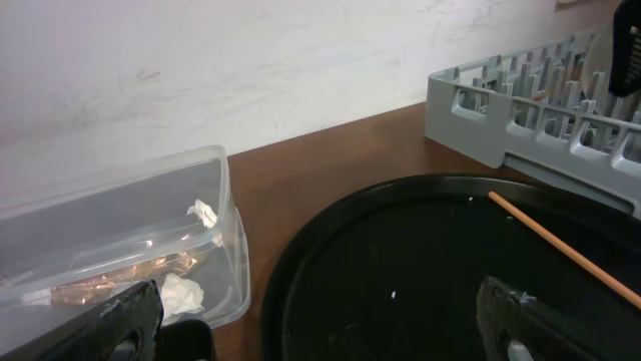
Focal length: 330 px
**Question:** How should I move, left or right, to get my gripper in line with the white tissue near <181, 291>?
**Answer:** left

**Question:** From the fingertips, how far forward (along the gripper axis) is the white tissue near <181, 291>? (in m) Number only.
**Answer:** 0.146

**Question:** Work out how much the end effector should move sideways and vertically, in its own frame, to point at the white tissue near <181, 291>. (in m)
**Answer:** 0.124 left; 0.143 down

